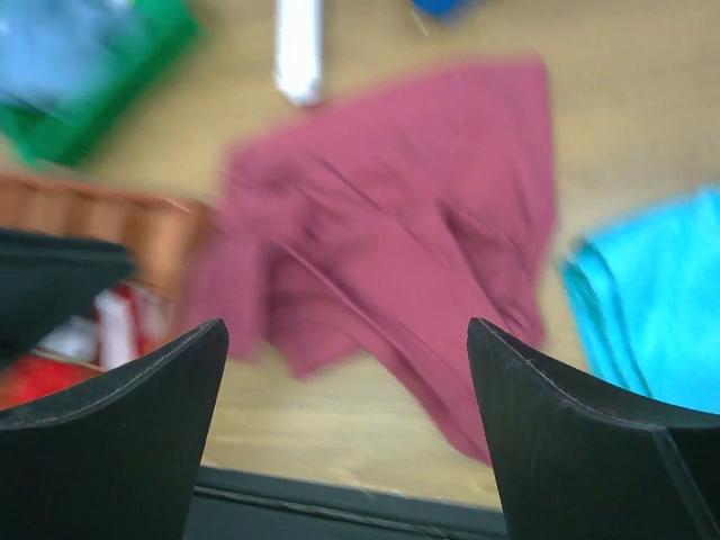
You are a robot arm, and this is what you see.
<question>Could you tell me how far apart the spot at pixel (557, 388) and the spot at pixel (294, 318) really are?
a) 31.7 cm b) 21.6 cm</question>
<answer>a</answer>
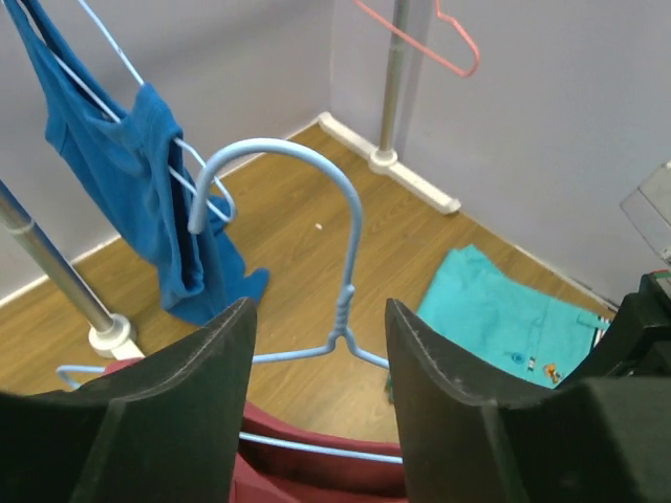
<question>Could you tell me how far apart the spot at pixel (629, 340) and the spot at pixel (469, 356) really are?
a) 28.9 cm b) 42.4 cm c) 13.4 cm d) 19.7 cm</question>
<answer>c</answer>
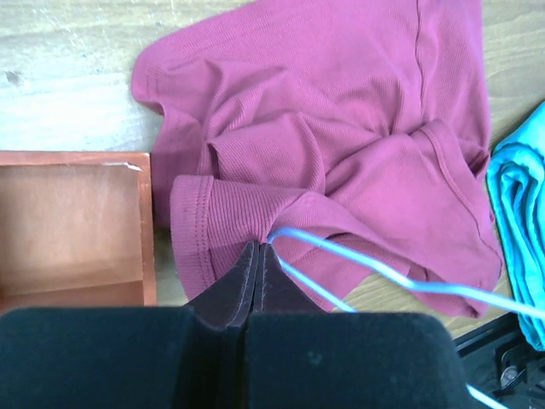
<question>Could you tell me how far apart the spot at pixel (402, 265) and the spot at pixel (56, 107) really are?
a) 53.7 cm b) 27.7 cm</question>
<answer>b</answer>
